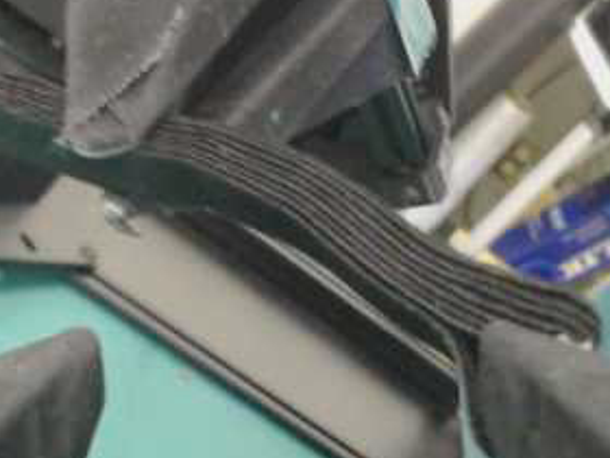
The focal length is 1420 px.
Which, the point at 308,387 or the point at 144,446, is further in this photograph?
the point at 308,387

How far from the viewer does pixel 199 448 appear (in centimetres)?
66.7

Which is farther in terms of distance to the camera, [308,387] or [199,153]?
[308,387]

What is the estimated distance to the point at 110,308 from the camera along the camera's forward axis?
69.4 centimetres

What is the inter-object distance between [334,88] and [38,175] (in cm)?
43.3

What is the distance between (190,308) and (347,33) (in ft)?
1.700

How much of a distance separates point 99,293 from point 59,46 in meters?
0.123

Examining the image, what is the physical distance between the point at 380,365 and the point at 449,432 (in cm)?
6.1

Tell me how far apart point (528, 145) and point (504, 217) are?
537 millimetres

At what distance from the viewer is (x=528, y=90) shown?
3050mm

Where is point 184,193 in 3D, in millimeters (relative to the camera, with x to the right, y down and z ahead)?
(-17, -5, 199)

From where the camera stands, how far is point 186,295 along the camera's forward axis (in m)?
0.767

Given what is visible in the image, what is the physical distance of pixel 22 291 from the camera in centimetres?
65.5

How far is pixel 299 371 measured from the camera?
31.32 inches

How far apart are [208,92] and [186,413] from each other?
47.0 cm

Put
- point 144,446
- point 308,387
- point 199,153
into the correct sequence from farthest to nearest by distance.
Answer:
point 308,387 → point 144,446 → point 199,153

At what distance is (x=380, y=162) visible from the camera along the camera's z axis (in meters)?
0.304

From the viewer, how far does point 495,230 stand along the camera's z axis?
2548 millimetres

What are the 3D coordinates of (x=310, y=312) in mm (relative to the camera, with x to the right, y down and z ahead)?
(3, 51, 865)

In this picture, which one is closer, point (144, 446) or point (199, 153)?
point (199, 153)

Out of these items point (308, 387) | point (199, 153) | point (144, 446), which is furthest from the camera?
point (308, 387)

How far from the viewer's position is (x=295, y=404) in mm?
745

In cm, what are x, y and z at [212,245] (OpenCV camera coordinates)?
(-5.5, 1.0, 83.6)
